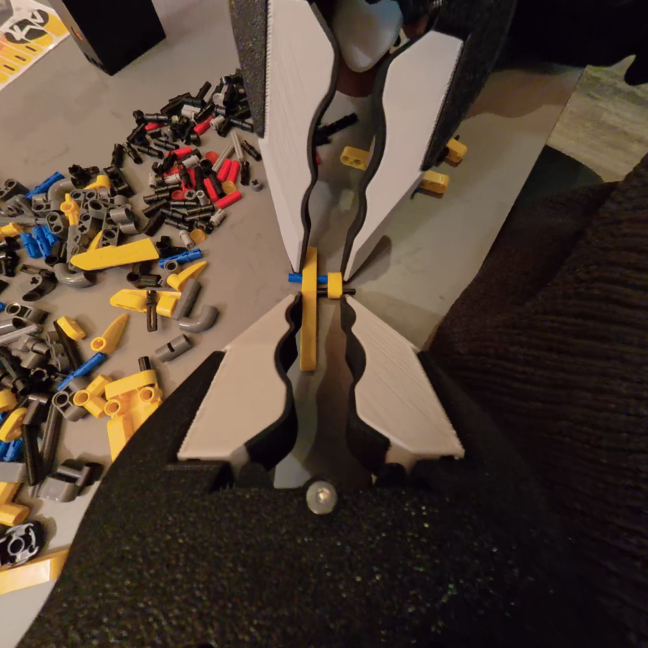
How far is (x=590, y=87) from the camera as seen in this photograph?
3.995ft

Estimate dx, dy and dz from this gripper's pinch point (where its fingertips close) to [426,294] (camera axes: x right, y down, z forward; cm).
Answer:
(6.0, -0.3, 0.6)

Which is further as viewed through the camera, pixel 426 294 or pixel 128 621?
pixel 426 294

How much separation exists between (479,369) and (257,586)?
11.1cm

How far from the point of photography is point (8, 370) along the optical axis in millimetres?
132

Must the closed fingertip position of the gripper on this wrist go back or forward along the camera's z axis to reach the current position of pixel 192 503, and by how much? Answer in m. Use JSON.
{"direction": "back", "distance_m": 0.102}

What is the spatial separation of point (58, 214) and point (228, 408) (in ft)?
0.581

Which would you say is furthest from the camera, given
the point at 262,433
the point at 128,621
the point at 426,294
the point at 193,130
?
the point at 193,130

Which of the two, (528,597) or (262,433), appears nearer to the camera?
(528,597)

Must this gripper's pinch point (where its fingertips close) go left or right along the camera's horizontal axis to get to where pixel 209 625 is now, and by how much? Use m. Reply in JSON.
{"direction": "left", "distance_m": 0.016}

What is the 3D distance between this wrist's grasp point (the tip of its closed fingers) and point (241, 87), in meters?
0.167

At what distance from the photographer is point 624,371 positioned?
0.263ft

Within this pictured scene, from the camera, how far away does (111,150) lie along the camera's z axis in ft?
0.597

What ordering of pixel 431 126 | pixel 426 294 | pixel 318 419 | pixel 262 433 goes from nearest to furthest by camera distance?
pixel 262 433 → pixel 431 126 → pixel 318 419 → pixel 426 294

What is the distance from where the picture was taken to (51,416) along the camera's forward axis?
131mm

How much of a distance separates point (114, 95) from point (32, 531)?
26.7cm

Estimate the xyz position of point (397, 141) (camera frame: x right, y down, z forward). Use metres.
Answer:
(0.030, -0.074, 0.110)

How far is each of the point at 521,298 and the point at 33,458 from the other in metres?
0.238

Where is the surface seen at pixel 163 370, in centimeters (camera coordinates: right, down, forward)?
(-8.5, 2.5, 14.4)

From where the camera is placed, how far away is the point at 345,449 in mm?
135

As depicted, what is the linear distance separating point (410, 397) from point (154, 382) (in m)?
0.125

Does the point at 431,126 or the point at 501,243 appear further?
the point at 501,243

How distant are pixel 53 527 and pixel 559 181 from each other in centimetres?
46.3

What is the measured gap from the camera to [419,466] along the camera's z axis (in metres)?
0.062

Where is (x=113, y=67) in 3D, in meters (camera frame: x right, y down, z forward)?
(-0.153, -0.187, 0.198)

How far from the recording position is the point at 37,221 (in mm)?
160

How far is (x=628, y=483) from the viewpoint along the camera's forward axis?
7.5cm
